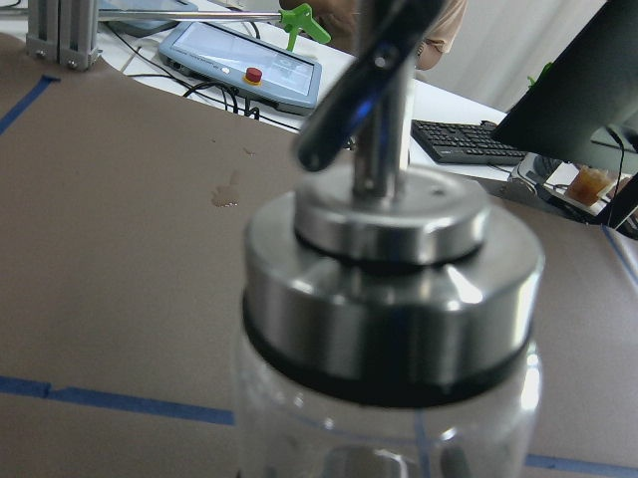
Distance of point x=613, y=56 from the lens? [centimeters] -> Maybe 67 cm.
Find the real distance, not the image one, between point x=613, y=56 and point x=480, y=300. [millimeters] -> My estimate is 647 mm.
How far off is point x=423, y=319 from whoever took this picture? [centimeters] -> Its depth is about 19 cm.
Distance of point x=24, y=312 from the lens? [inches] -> The camera is 12 in from point x=24, y=312.
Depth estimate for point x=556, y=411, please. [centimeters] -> I'd estimate 42 cm.
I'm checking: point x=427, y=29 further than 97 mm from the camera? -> yes
